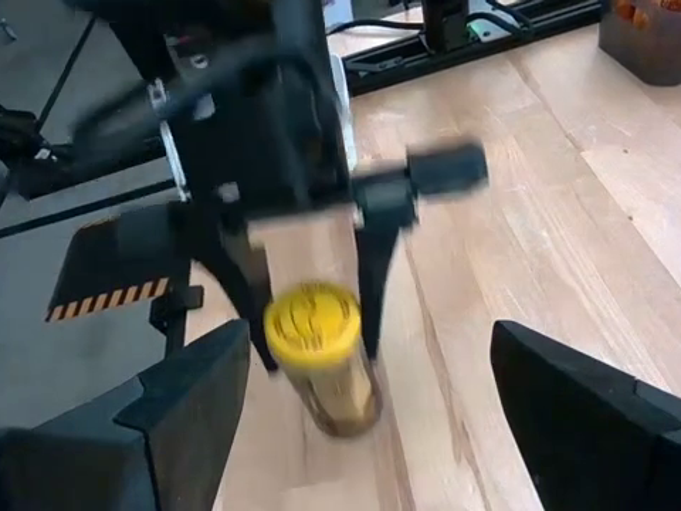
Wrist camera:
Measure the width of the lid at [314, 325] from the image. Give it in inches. 1.9 in
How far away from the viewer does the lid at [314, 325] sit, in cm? 22.4 cm
